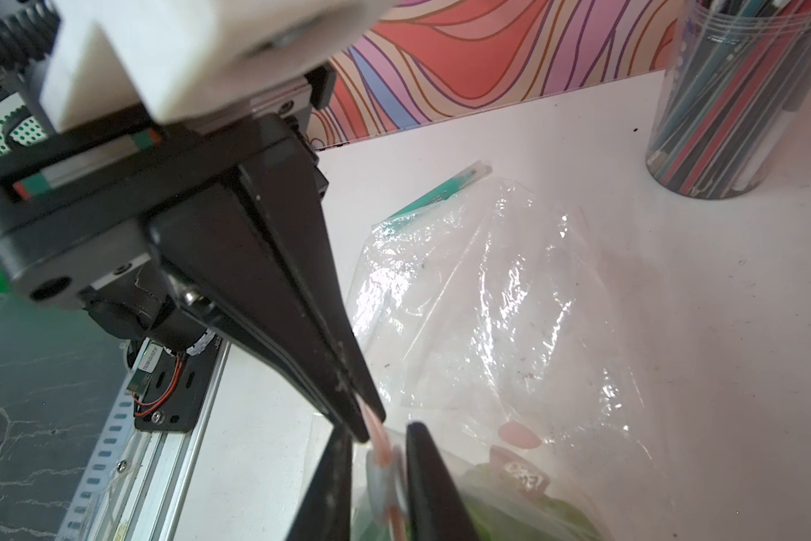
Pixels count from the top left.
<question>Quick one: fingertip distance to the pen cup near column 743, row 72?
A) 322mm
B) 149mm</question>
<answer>A) 322mm</answer>
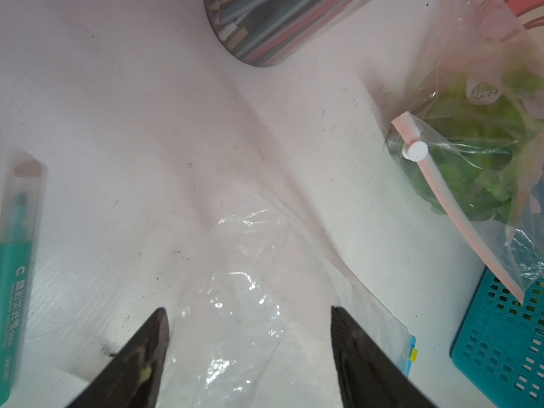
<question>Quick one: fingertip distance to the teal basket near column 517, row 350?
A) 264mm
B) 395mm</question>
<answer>B) 395mm</answer>
